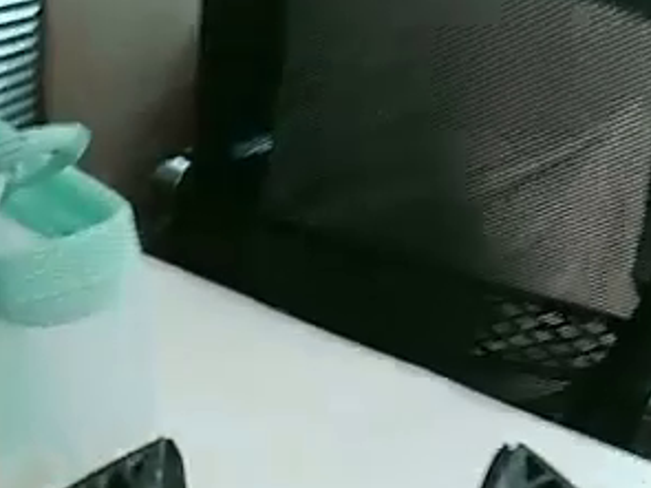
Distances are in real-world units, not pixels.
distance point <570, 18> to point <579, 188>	5.3 inches
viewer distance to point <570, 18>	29.9 inches
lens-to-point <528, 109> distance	31.5 inches
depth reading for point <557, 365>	34.8 inches
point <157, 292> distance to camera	22.4 inches
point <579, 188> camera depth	32.0 inches
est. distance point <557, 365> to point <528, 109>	9.1 inches
